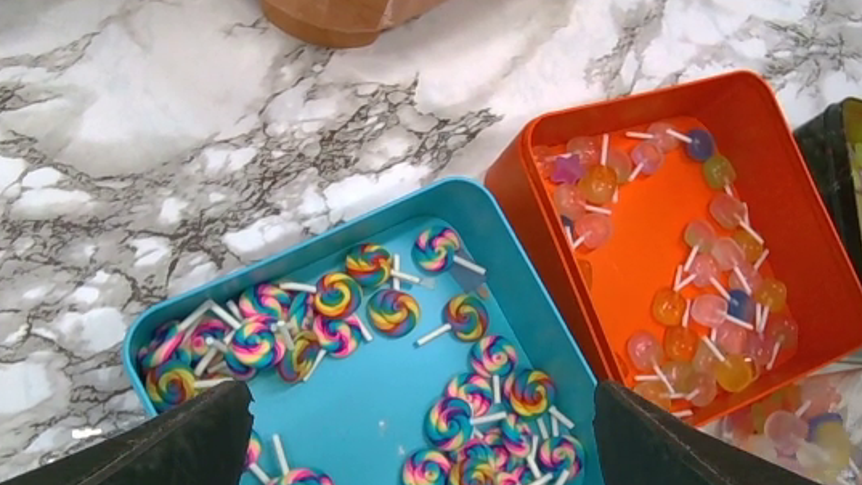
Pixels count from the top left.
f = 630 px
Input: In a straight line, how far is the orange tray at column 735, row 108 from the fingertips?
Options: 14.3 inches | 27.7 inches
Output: 14.3 inches
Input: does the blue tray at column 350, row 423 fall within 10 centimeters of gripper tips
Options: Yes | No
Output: No
